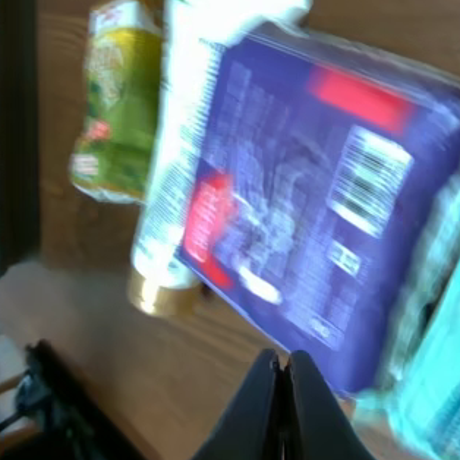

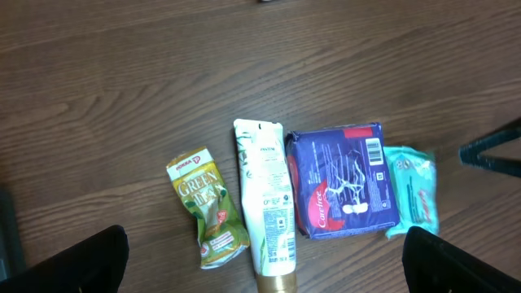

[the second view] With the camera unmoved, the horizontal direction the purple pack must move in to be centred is left.
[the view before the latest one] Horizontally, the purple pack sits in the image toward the right.
